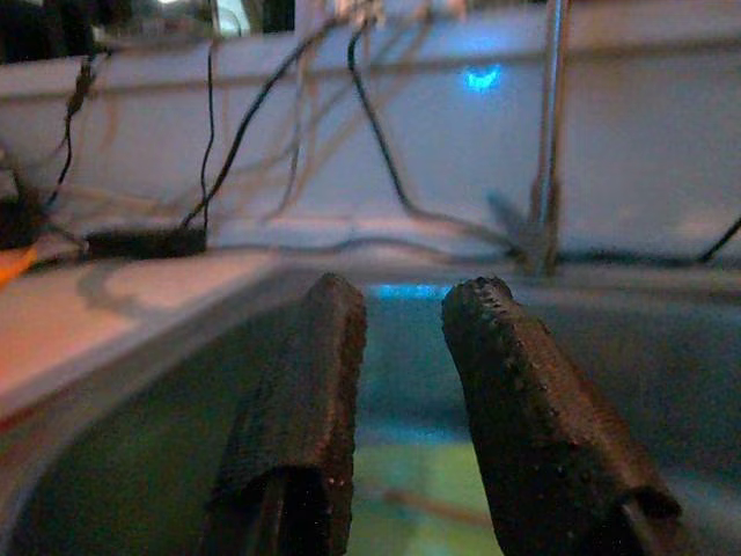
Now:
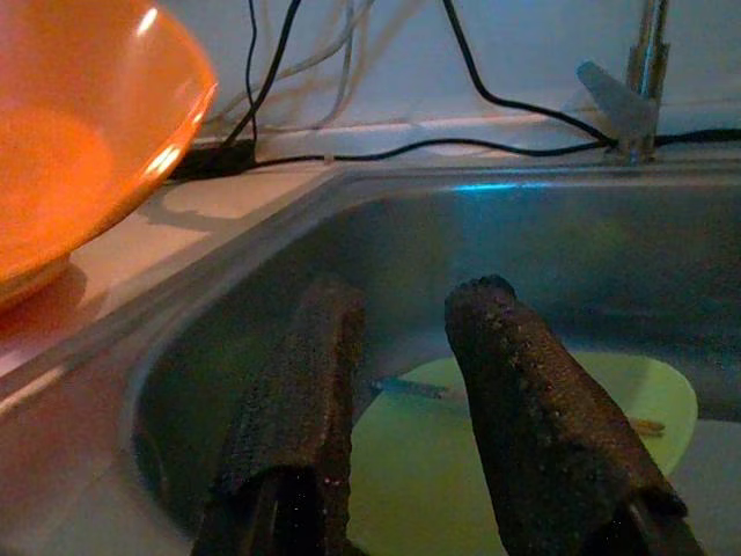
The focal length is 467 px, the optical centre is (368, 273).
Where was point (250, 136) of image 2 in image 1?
[202, 222]
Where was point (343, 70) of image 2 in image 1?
[290, 171]
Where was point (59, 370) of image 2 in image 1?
out of view
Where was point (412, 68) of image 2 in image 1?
[352, 176]
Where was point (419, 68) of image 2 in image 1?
[359, 177]
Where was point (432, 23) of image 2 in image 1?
[370, 141]
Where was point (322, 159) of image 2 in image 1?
[268, 248]
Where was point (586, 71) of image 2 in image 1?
[494, 196]
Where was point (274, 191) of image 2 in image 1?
[216, 279]
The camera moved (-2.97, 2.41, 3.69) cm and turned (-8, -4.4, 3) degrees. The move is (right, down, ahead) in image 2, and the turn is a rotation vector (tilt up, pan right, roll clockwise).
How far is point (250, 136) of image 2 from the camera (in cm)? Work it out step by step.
Match in image 1: (202, 222)
Lens distortion: small
Corrected for the turn = (202, 222) rotated by (8, 4.4, -3) degrees = (234, 165)
Disparity in y = 165 − 136 = 29 px
Pixels from centre = 165 − 273 = -108 px
Depth = (focal length × move down − pixels from centre × move ahead) ÷ disparity = (467 × 2.41 − (-108) × 3.69) ÷ 29 = (1125.47 − (-398.52)) ÷ 29 = 1523.99 ÷ 29 = 52.6 cm
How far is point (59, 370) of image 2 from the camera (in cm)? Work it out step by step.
Match in image 1: out of view, so can't triangulate
Estimated depth ≈ 18.8 cm
